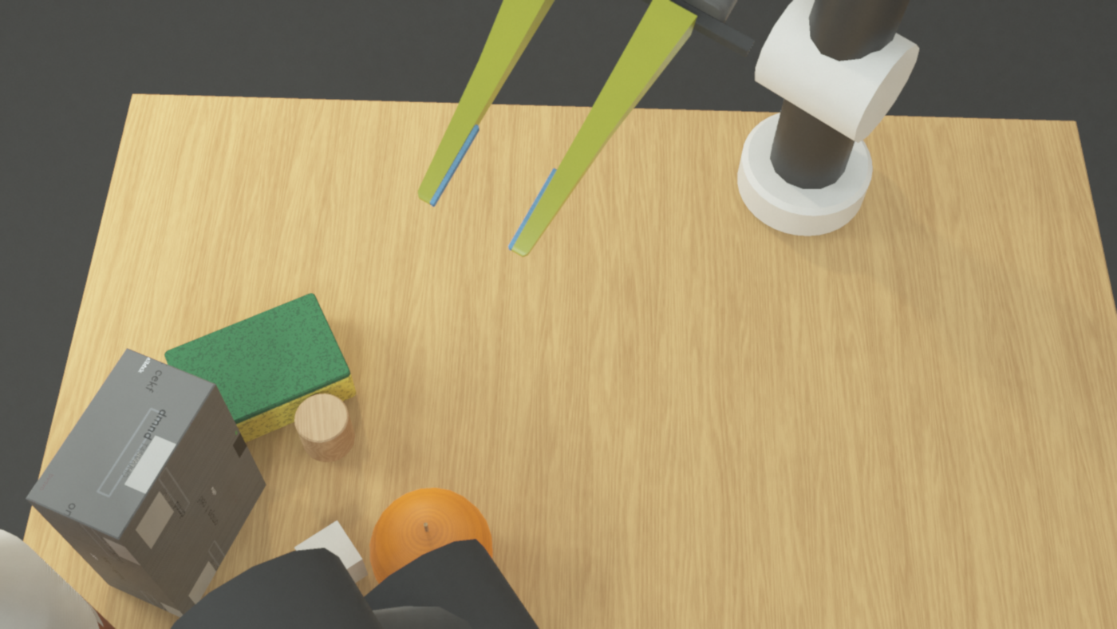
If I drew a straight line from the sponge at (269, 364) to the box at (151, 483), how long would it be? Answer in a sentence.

Between the sponge at (269, 364) and the box at (151, 483), the distance is 0.180 m.

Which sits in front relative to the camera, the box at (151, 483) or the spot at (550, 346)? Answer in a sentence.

Of the box at (151, 483) and the spot at (550, 346), the camera is closer to the box at (151, 483).

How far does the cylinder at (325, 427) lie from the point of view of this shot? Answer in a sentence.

The camera is separated from the cylinder at (325, 427) by 0.851 m.

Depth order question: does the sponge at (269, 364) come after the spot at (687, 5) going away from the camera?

Yes.

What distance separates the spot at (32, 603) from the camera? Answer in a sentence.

Looking through the camera, the spot at (32, 603) is about 0.582 m away.

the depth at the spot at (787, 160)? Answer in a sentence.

Relative to the camera, the spot at (787, 160) sits at a depth of 0.934 m.

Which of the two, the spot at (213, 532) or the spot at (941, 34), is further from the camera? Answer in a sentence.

Between the spot at (213, 532) and the spot at (941, 34), the greater distance from the camera belongs to the spot at (941, 34).

